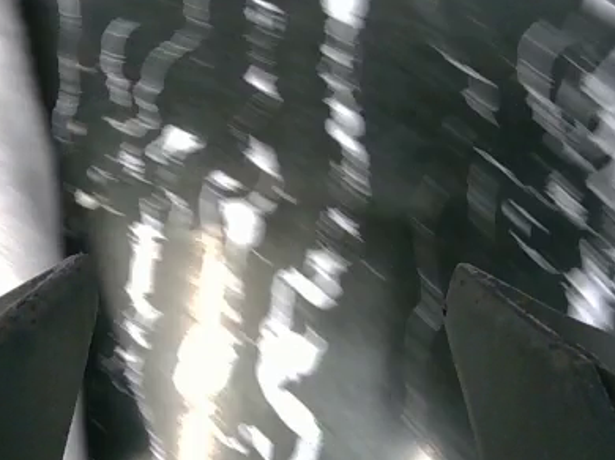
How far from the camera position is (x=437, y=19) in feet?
0.837

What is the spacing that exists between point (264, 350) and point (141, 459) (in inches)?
3.20

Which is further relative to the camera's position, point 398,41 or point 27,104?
point 27,104

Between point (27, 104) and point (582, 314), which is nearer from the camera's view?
point (582, 314)

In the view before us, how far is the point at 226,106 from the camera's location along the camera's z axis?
0.276 meters

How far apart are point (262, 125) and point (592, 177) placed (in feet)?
0.445

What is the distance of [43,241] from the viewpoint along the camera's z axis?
0.908ft

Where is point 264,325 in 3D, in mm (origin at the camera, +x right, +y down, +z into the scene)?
(-19, 42, 274)

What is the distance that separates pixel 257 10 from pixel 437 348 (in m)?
0.166

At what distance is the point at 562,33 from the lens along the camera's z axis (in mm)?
245

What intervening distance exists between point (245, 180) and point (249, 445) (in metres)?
0.118

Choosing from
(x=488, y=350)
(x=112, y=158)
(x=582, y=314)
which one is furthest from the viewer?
(x=112, y=158)

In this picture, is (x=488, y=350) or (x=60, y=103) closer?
(x=488, y=350)

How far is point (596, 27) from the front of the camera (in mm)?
242

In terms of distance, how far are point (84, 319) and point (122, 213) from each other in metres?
0.154

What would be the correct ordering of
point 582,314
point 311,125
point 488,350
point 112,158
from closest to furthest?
point 488,350 < point 582,314 < point 311,125 < point 112,158

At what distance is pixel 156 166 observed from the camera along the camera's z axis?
11.18 inches

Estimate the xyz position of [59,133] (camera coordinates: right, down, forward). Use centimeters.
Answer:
(-12.2, -4.8, 29.5)

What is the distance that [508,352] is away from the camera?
113mm

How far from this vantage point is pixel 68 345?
0.130 m

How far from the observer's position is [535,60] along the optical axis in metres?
0.247

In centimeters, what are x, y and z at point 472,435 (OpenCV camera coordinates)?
(6.6, 8.3, 25.6)
